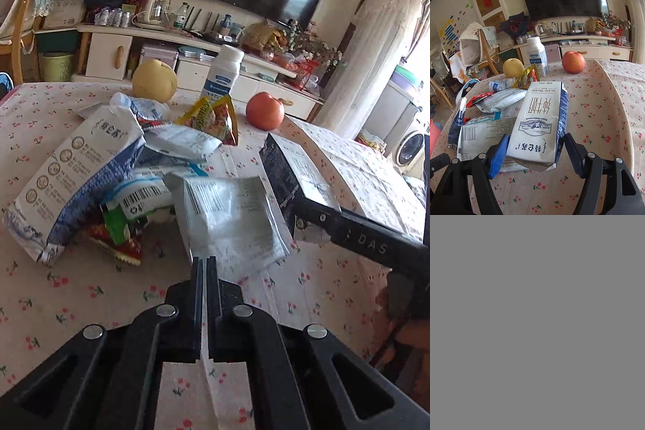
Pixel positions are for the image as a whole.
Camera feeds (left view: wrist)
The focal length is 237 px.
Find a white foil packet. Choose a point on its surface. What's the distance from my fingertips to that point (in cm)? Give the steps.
Where the fingertips would meet: pixel (204, 266), depth ≈ 13.1 cm
White foil packet: pixel (230, 219), depth ≈ 17.8 cm
Ahead = object depth - fingertip depth = 17.8 - 13.1 = 4.7 cm
Right of the fingertips ≈ 2.0 cm
Down from the fingertips ≈ -2.3 cm
Total distance = √(ahead² + right² + down²) = √(4.7² + 2.0² + (-2.3)²) = 5.6 cm
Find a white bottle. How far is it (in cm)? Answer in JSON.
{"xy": [224, 72], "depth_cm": 34.7}
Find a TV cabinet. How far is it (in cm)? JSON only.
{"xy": [192, 49], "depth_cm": 126.0}
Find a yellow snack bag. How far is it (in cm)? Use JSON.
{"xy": [212, 118], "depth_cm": 33.4}
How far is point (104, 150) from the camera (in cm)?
16.3
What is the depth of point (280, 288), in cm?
21.3
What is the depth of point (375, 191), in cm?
45.7
